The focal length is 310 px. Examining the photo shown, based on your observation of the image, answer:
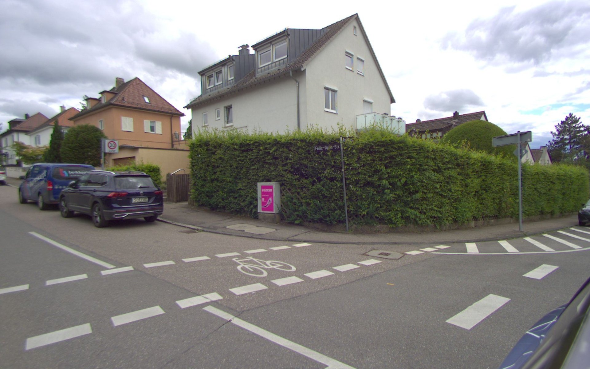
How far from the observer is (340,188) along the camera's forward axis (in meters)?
9.41

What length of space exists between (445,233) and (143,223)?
9864mm

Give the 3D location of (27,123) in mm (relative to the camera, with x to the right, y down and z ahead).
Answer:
(-50523, -10634, 58400)

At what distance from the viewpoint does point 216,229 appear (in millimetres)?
8971

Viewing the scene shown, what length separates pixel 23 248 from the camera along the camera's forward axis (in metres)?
6.50

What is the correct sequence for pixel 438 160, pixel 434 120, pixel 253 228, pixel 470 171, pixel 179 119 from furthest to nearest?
pixel 434 120
pixel 179 119
pixel 470 171
pixel 438 160
pixel 253 228

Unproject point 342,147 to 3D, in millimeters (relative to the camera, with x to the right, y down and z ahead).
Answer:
(1576, -969, 9279)

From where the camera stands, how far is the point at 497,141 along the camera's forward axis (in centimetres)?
1284

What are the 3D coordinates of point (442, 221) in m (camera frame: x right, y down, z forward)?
(5.21, 1.35, 10.54)

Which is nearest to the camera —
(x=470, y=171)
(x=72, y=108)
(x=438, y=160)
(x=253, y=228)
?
(x=253, y=228)

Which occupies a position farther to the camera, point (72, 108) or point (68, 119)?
point (72, 108)

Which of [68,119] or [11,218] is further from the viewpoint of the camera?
[68,119]

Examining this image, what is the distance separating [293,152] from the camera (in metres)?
9.74

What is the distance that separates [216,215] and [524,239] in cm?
1015

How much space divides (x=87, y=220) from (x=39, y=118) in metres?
67.5

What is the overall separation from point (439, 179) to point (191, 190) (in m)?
9.41

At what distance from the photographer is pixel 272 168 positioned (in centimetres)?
1014

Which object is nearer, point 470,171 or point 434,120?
point 470,171

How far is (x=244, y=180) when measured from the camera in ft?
36.0

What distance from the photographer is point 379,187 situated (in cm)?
947

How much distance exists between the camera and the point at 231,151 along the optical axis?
1111cm

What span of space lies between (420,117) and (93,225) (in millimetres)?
47371

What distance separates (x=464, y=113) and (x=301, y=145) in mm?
40058
